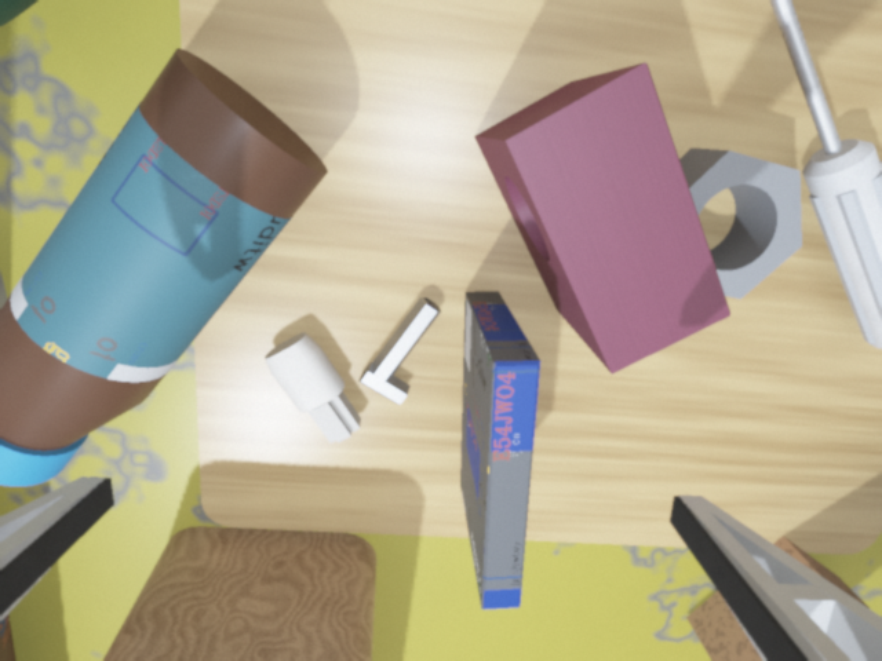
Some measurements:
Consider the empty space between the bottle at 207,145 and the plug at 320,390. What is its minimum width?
Approximately 2.1 cm.
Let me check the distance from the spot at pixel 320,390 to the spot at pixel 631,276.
Approximately 10.1 cm.
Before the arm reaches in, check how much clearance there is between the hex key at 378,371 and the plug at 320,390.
Approximately 0.4 cm.
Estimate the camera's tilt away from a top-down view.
Approximately 22 degrees.
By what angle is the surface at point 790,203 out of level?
Approximately 0 degrees.
